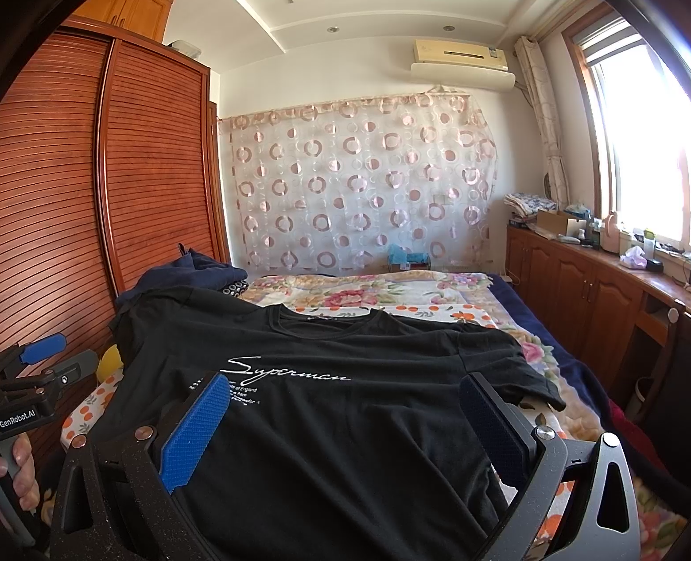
Comparing pixel (415, 321) with pixel (350, 117), the nearer to the camera is pixel (415, 321).
The distance from pixel (308, 182) to pixel (350, 117) is 2.1 feet.
The camera is separated from pixel (437, 252) by 6.7 feet.
From the camera's viewpoint, the closer of pixel (308, 182) and pixel (491, 303) is pixel (491, 303).
Measured from the camera, pixel (374, 242) is 7.0 feet away.
Measured point to point, pixel (374, 242) and pixel (437, 252) are 1.6 feet apart.
